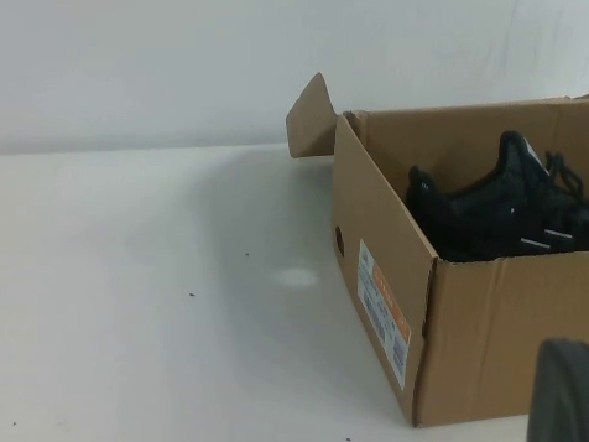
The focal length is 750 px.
<question>If you stretched a string from the spot at pixel (219, 302) straight to the spot at pixel (554, 162), how long would it be? Use m. Just the number.</question>
<answer>0.27</answer>
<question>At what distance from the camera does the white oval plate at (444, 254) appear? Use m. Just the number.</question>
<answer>white oval plate not found</answer>
<question>Between the box at (537, 325) and the spot at pixel (191, 14), what's the distance? Use m. Just the number.</question>
<answer>0.47</answer>
<question>If I drew a straight line from the spot at pixel (193, 334) to the spot at pixel (399, 98), how long would it be? Use m. Just the number.</question>
<answer>0.40</answer>
